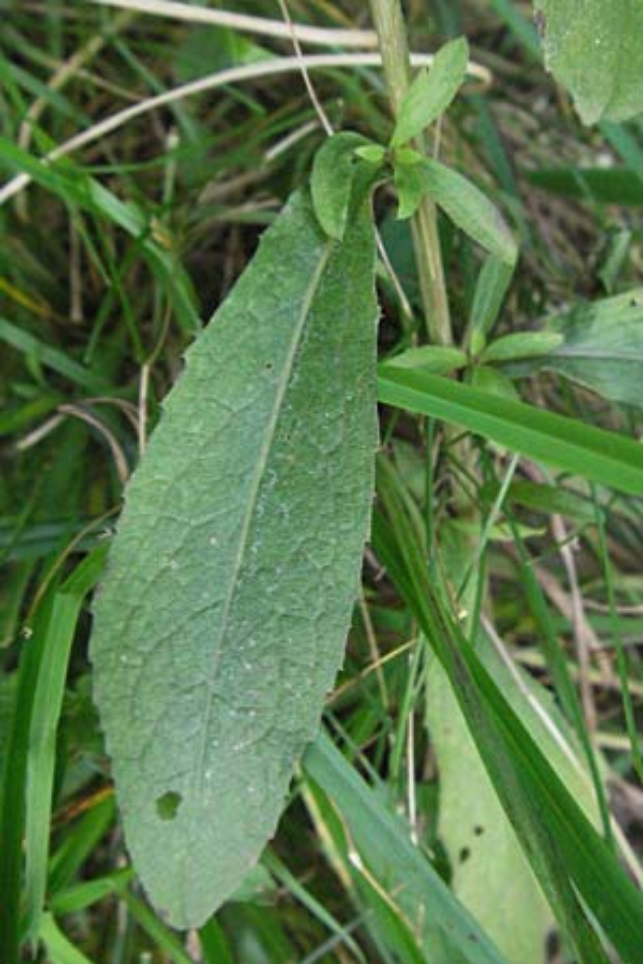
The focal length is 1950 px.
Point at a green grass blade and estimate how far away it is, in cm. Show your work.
Pixel: (48, 729)
Edges: (26, 930), (95, 549)
Size in the image = √((95 − 26)² + (930 − 549)²) = 387 px
Real size ≈ 5.8 cm
Depth = focal length × real size ÷ size in the image = 1950 × 5.8 ÷ 387 = 29.2 cm
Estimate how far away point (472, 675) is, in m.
0.28
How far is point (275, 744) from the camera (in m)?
0.28
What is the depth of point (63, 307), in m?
0.37
